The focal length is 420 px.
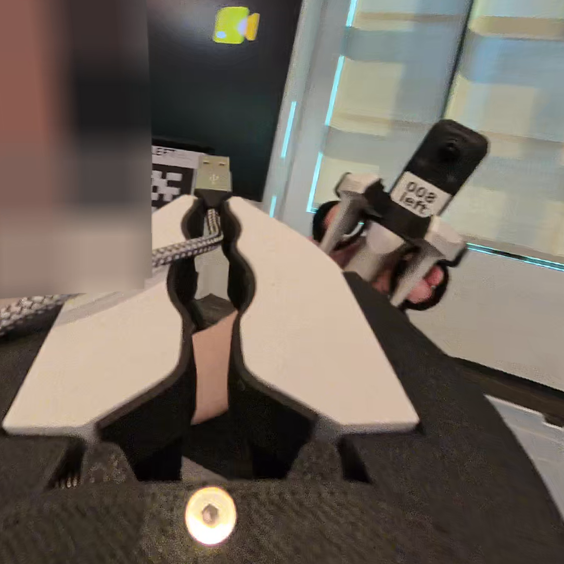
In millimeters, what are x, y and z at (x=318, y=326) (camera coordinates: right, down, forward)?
(6, 7, 86)

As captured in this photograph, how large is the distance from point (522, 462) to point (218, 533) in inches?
1.73

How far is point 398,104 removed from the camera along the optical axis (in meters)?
2.784

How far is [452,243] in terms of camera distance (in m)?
0.248

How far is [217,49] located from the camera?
150.3 cm

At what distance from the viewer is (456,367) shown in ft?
0.269

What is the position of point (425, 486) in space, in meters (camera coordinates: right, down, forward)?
(0.018, 0.026, 0.065)

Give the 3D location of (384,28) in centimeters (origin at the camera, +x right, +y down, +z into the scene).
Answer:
(65.7, -171.1, 269.5)

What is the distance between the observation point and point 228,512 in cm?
5.6

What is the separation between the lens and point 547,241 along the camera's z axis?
9.042ft

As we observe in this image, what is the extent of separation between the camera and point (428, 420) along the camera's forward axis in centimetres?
7.3

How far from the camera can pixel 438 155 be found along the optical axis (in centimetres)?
34.7

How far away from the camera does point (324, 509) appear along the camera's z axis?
0.057 meters
